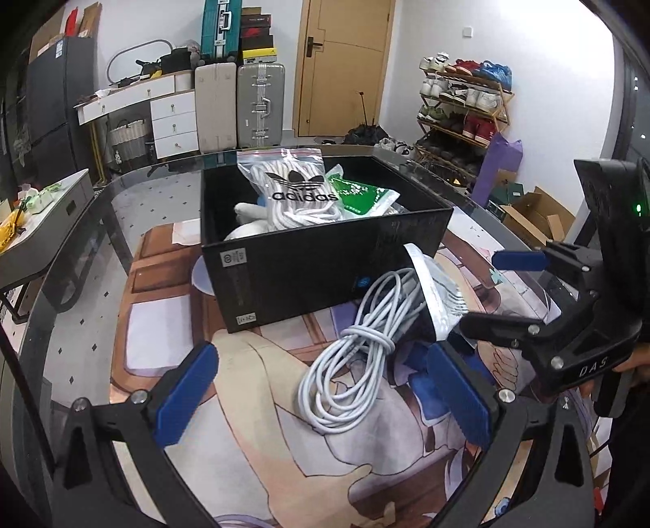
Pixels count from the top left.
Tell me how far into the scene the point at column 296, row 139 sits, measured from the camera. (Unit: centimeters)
216.2
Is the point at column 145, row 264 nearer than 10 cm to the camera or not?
no
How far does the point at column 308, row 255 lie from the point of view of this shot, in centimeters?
14.1
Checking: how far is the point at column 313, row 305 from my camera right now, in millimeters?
175
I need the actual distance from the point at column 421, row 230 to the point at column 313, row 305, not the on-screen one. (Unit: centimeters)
9.5
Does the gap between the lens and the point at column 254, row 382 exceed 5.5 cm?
yes
